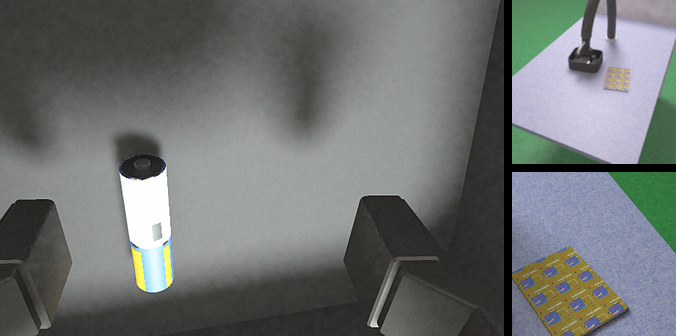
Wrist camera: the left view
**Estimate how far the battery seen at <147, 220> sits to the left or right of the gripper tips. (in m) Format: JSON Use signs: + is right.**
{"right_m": -0.018}

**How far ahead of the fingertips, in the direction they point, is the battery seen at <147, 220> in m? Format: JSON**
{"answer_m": 0.017}

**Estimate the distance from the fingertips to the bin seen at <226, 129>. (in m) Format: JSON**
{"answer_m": 0.036}

